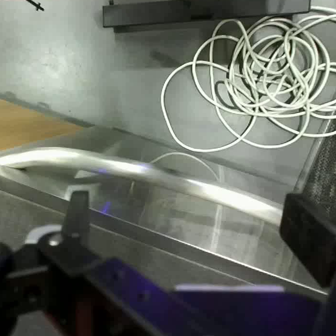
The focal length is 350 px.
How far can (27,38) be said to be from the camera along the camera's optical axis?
1.251 m

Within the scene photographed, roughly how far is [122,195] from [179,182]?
0.223 feet

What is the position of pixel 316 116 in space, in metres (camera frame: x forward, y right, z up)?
(1.281, 0.502, 0.175)

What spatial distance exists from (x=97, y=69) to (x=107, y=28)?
142 millimetres

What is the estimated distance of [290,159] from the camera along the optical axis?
4.316 feet

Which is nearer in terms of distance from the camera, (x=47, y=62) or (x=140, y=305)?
(x=140, y=305)

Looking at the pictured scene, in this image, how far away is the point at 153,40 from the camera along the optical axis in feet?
4.095

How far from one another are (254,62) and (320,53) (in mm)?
210

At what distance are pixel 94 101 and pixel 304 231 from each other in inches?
48.03

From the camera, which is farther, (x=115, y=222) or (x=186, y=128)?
(x=186, y=128)

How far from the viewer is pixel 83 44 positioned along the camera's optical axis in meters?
1.253

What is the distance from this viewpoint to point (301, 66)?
1.269 meters

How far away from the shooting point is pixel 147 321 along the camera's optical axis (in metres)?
0.074

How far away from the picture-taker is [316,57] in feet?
4.101

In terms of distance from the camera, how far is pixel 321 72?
4.177ft

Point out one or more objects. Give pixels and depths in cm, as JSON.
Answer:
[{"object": "long steel handle", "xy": [146, 170], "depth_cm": 40.4}]

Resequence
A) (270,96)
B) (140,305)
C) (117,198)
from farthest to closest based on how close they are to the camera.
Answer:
(270,96), (117,198), (140,305)

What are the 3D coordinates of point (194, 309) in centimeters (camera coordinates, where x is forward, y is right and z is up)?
(7.9, 0.6, -3.1)
